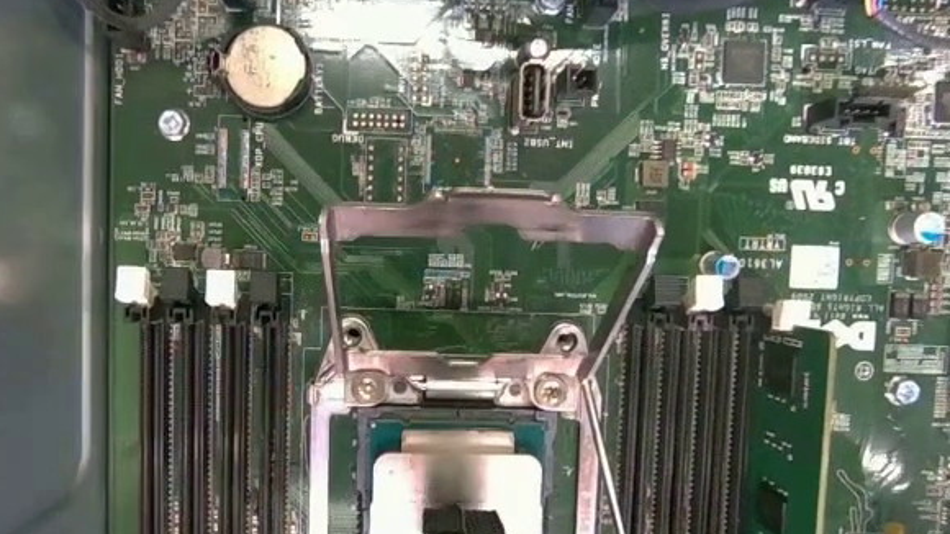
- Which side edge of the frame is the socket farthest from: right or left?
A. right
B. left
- A
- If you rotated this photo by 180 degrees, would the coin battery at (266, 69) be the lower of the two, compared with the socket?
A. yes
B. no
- A
